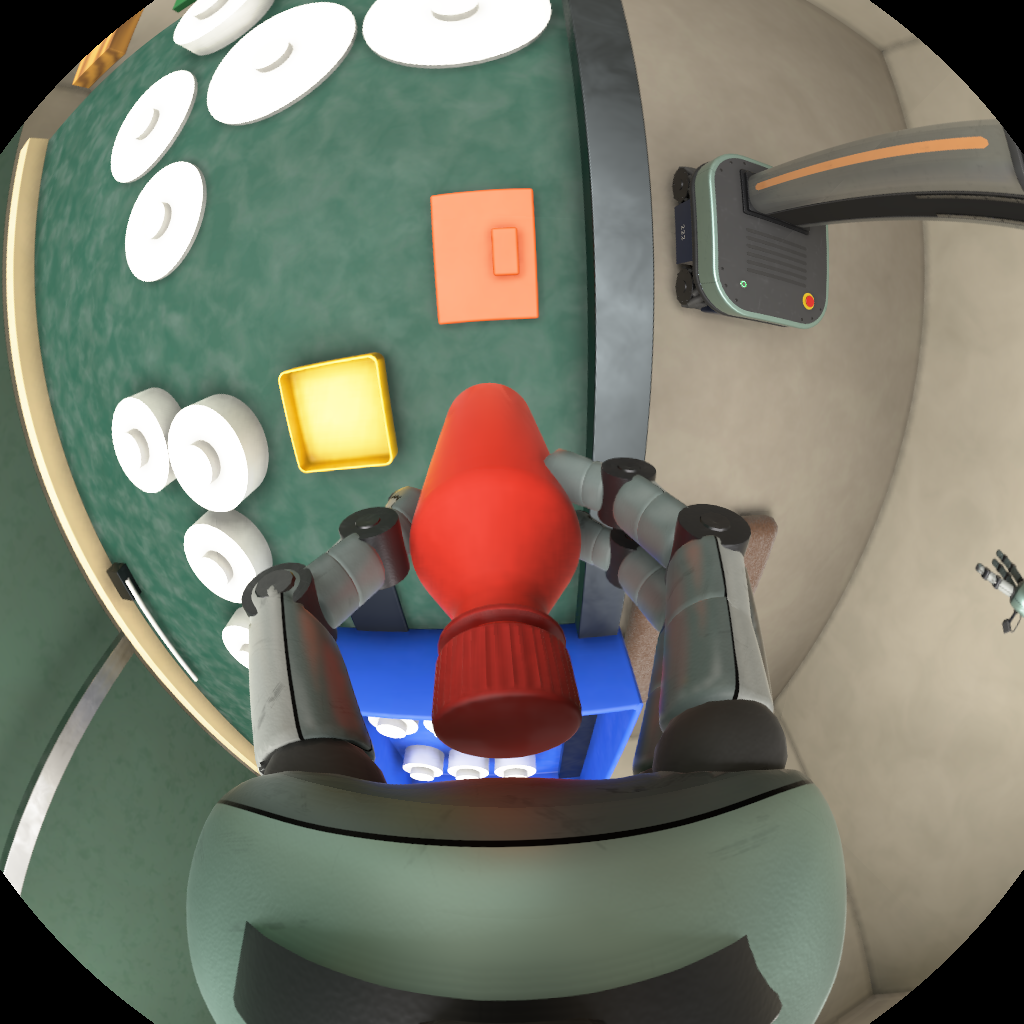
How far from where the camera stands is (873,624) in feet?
4.365

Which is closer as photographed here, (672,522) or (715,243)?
(672,522)

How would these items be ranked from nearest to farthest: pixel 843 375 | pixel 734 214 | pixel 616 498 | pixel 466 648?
pixel 466 648 < pixel 616 498 < pixel 734 214 < pixel 843 375

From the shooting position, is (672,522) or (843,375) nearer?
(672,522)

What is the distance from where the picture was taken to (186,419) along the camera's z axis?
323 millimetres

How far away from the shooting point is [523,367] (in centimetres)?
36.9

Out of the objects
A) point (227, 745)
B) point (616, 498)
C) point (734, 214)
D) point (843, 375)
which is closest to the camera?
point (616, 498)

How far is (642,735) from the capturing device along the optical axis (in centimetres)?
6.3

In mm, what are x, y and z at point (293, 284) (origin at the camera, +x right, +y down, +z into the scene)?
(-236, -246, 307)

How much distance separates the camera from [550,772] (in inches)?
33.14

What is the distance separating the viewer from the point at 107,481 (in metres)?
0.404

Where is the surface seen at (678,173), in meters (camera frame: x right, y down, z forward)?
(0.470, -0.955, 0.680)

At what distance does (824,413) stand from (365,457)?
159.4 centimetres

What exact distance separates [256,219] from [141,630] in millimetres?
920

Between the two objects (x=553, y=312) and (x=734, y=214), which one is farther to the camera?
(x=734, y=214)

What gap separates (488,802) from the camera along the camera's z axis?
0.095 feet

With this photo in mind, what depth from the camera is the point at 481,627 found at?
0.067 m

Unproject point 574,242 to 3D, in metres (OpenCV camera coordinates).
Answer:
(0.062, -0.267, 0.303)

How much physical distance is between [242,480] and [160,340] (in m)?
0.254

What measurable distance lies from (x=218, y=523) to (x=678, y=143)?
146.6cm

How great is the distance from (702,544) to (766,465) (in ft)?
4.870

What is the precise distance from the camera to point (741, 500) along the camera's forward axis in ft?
4.199

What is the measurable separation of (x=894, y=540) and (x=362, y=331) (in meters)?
2.335
